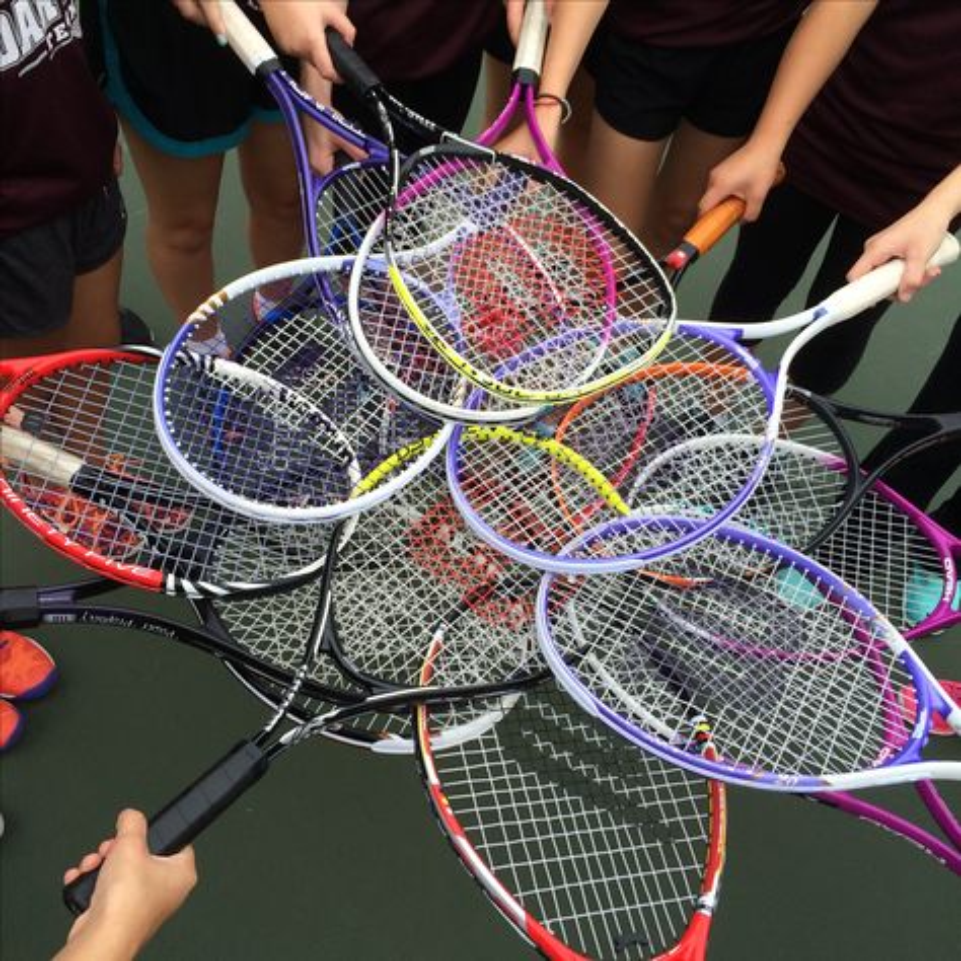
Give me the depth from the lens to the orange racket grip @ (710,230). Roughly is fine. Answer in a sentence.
The distance from the camera to the orange racket grip @ (710,230) is 1.2 m.
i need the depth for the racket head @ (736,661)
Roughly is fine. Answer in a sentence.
Seen from the camera, the racket head @ (736,661) lies at a depth of 1.1 m.
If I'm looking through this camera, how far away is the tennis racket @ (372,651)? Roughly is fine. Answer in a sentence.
From the viewpoint of this photo, the tennis racket @ (372,651) is 1.1 m away.
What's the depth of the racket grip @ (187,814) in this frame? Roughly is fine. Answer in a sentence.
The camera sees the racket grip @ (187,814) at a depth of 1.0 m.
